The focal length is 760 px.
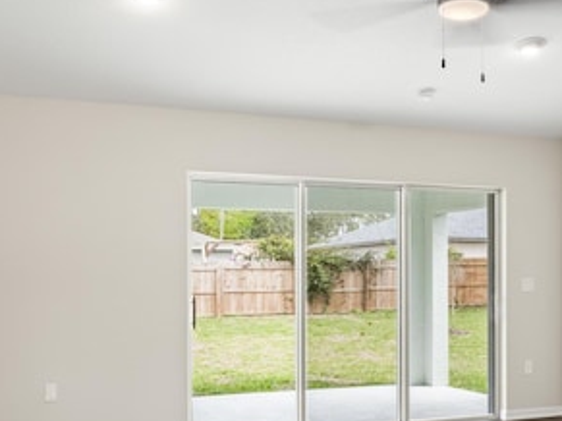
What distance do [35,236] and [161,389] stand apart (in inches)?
55.3

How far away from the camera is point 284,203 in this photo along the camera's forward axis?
6.21 m

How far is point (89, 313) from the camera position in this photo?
558 cm

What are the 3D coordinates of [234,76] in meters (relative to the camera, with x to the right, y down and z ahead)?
(-0.31, -0.91, 5.39)

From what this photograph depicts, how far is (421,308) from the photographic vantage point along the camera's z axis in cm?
642

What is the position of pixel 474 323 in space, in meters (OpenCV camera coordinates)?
(1.72, 1.00, 6.59)

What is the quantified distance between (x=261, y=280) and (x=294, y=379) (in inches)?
33.4

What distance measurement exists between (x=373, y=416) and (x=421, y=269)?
51.7 inches

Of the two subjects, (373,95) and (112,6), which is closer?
(112,6)

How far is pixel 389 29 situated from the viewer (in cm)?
483

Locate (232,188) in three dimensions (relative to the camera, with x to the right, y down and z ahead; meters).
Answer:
(-0.37, -0.17, 6.10)

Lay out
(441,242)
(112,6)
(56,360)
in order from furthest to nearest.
(441,242) → (56,360) → (112,6)

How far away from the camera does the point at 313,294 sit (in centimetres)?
617

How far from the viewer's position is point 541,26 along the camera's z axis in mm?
4746

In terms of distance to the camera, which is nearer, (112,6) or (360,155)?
(112,6)

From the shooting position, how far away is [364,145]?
6363mm

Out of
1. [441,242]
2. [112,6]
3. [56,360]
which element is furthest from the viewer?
[441,242]

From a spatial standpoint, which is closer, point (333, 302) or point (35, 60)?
point (35, 60)

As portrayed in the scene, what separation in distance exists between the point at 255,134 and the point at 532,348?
122 inches

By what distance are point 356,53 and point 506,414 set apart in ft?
11.4

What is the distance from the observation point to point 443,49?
16.7 feet

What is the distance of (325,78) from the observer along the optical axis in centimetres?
547

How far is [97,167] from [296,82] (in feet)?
5.12
